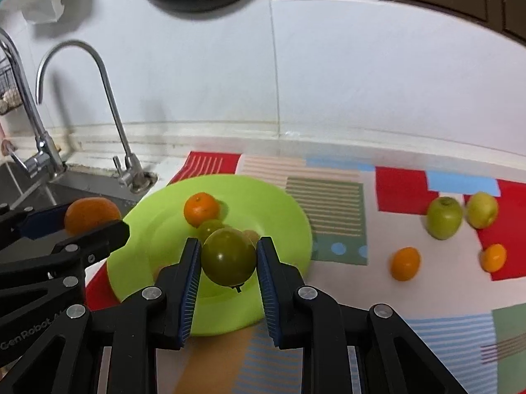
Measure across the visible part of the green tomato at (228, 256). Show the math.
Actual size ≈ 2.8 cm
Endpoints: (219, 285), (238, 229)
Size in the image = √((238 − 219)² + (285 − 229)²) = 59 px
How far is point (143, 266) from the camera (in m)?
0.25
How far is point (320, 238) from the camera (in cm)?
26.2
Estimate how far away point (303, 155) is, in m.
0.37
